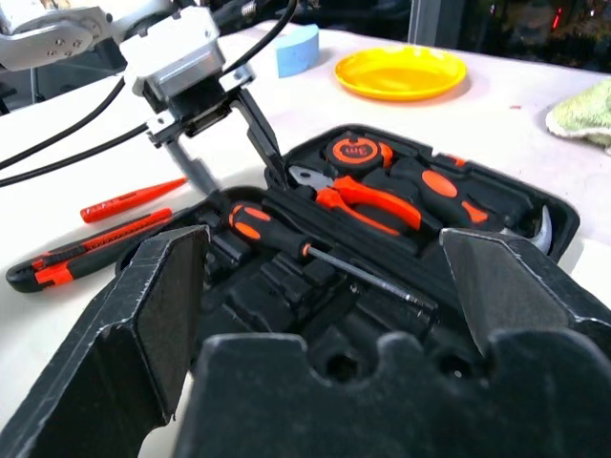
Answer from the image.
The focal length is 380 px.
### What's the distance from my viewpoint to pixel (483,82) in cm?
53.2

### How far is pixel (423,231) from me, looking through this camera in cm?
29.0

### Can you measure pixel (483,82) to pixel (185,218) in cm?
46.1

